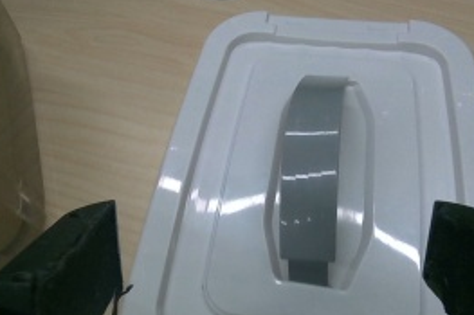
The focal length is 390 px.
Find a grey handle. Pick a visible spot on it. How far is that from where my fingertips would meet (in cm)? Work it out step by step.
Where the fingertips would meet: at (269, 217), depth ≈ 11.2 cm
Grey handle: at (319, 189), depth ≈ 16.8 cm
Ahead = object depth − fingertip depth = 16.8 − 11.2 = 5.6 cm
Right of the fingertips ≈ 2.6 cm
Down from the fingertips ≈ -0.8 cm
Distance = √(ahead² + right² + down²) = √(5.6² + 2.6² + (-0.8)²) = 6.2 cm
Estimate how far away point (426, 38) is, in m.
0.26
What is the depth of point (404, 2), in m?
0.28
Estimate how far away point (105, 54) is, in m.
0.28
